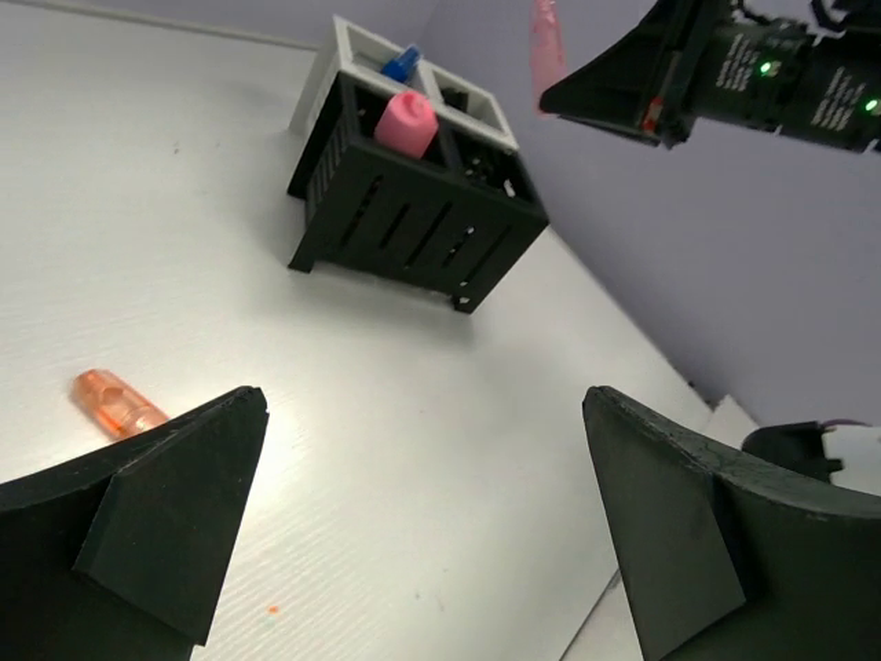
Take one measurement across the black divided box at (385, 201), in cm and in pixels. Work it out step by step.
True size ≈ 21.7 cm
Edge pixels: (299, 161), (516, 262)
Size in pixels = sqrt((516 - 299)^2 + (262 - 161)^2) = 239 px
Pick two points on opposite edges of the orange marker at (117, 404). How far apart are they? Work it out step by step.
True size ≈ 2.5 cm
Edge pixels: (101, 424), (131, 387)
Size in pixels = sqrt((131 - 101)^2 + (424 - 387)^2) = 48 px
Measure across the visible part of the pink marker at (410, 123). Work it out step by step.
True size ≈ 4.0 cm
Edge pixels: (385, 111), (433, 135)
Size in pixels = sqrt((433 - 385)^2 + (135 - 111)^2) = 54 px
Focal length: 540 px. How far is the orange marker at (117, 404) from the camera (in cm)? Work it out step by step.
Distance from the camera = focal length * true size / size in pixels = 540 * 2.5 / 48 = 28.1 cm
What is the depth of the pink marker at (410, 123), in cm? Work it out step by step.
Distance from the camera = focal length * true size / size in pixels = 540 * 4.0 / 54 = 40.0 cm
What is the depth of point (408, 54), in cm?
51.5
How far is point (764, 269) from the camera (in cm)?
67.8
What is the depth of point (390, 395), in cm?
42.5
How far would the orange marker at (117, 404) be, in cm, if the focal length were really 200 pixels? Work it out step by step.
Distance from the camera = focal length * true size / size in pixels = 200 * 2.5 / 48 = 10.4 cm
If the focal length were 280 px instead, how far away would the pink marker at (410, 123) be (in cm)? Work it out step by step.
Distance from the camera = focal length * true size / size in pixels = 280 * 4.0 / 54 = 20.7 cm
